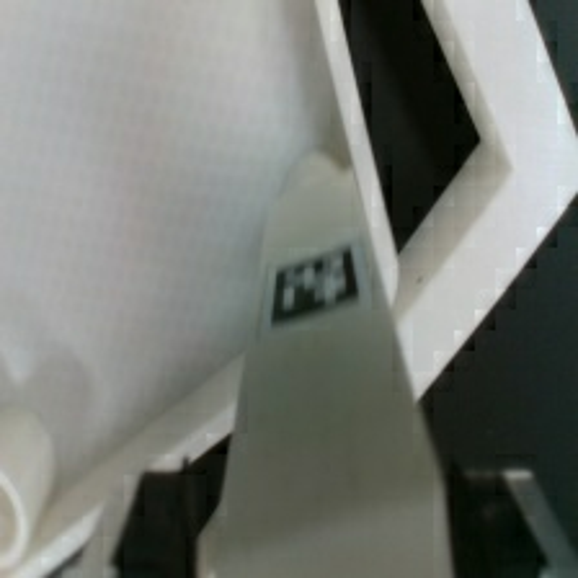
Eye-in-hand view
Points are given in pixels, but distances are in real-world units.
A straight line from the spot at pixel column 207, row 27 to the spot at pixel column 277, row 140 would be 3.7 cm long.
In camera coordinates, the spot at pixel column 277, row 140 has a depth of 17.2 cm.
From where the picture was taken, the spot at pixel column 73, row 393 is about 19.8 cm away.
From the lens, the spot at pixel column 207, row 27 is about 16.3 cm away.
